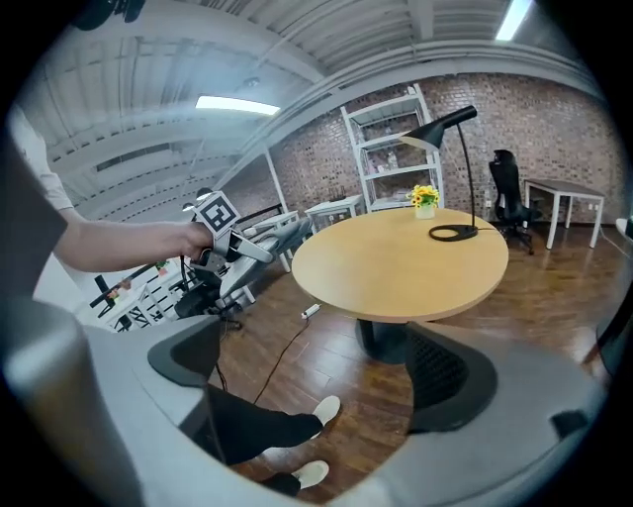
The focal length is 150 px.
1. From this vantage point, how far off is the spot at <285, 272>? Tell me briefly.
About 2.49 m.
2. I need to know which is nearer the camera, the spot at <386, 274> or the spot at <375, 157>. Tell me briefly.
It looks like the spot at <386, 274> is nearer.
3. How far is the spot at <392, 338> from where the picture was taken? Tell me briefly.
Around 0.96 m.
4. Looking at this photo, what's the depth of the spot at <291, 289>? Tell me briefly.
Its depth is about 1.98 m.
